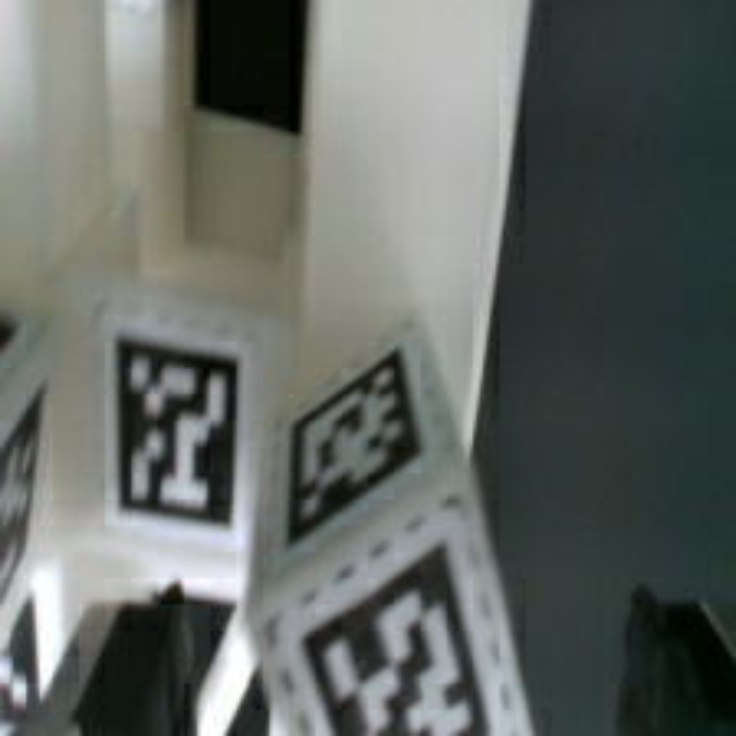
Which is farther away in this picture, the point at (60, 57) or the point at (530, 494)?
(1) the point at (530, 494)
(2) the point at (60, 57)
1
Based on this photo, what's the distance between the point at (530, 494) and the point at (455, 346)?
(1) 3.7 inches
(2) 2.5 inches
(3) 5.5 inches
3
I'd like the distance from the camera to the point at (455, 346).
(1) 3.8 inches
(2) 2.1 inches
1
